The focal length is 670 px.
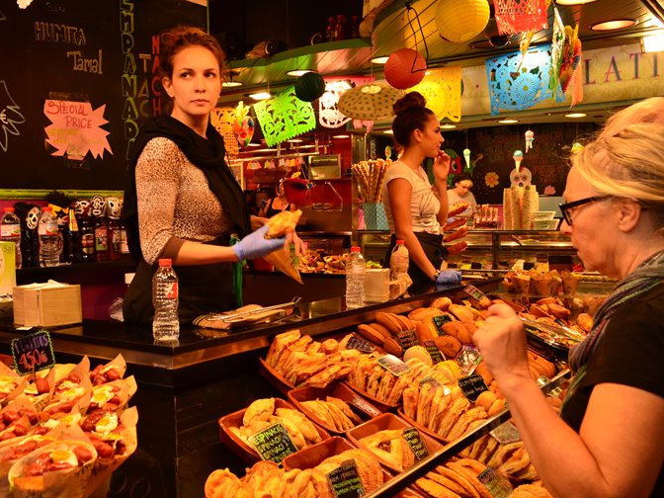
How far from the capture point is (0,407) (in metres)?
1.46

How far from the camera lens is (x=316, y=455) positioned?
1.81 m

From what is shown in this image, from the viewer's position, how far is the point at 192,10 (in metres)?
5.24

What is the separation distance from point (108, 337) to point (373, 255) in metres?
5.75

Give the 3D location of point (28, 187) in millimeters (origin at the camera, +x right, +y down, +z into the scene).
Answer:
(-1945, -395, 4114)

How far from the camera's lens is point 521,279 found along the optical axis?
4.37m

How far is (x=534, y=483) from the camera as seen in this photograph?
6.43 ft

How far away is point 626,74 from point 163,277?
351 inches

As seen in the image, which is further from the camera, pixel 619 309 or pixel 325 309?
pixel 325 309

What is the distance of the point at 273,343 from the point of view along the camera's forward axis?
235 cm

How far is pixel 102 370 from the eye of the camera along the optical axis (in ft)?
5.66

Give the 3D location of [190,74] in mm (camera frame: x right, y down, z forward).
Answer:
(-569, -700, 2625)

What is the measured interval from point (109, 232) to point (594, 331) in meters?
3.72

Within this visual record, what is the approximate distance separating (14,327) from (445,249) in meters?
3.04

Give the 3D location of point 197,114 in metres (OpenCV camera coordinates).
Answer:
(-0.54, -0.54, 2.65)

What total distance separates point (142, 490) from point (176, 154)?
4.43 feet

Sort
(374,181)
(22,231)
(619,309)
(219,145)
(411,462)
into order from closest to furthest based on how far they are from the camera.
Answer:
1. (619,309)
2. (411,462)
3. (219,145)
4. (22,231)
5. (374,181)

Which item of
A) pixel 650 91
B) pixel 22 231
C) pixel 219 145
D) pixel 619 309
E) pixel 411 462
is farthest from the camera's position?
pixel 650 91

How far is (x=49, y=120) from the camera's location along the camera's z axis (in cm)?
422

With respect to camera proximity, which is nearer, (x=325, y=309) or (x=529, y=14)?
(x=325, y=309)

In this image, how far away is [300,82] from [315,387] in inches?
252

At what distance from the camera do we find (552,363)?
9.33ft

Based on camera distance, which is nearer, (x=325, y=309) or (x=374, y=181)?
(x=325, y=309)
